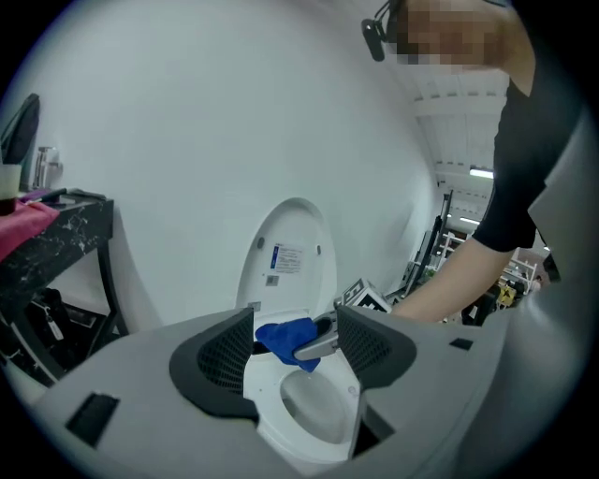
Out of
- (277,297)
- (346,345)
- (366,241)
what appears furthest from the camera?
(366,241)

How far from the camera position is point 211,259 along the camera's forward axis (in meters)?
0.40

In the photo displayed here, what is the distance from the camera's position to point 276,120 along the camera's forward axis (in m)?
0.44

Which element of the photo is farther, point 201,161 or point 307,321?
point 201,161

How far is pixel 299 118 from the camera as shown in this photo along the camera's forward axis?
0.49 metres

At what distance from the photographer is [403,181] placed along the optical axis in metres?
1.09

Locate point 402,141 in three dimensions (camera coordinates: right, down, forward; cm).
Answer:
(99.4, -94.4, 102.6)

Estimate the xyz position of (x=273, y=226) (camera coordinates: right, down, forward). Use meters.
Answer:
(-0.087, -0.040, 0.462)

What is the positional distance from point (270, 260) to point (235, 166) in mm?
333

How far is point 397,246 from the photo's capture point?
1166 mm

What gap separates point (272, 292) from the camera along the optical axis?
19.40 inches

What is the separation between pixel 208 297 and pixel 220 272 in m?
0.10

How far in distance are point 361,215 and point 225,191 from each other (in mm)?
721

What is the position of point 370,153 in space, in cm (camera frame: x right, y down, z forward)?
(44.3, -54.0, 76.2)

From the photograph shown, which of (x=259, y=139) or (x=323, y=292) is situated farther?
(x=323, y=292)

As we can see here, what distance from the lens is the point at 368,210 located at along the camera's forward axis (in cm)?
82.6

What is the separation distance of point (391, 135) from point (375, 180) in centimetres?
54.7

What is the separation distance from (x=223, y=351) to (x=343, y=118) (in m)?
0.94

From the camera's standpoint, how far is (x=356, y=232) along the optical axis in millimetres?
792

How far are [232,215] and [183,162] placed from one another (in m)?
0.23

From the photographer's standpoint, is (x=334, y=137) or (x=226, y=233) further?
(x=334, y=137)

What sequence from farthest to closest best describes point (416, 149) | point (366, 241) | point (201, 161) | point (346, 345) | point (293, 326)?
1. point (416, 149)
2. point (366, 241)
3. point (201, 161)
4. point (293, 326)
5. point (346, 345)

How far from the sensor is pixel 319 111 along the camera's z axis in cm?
52.5
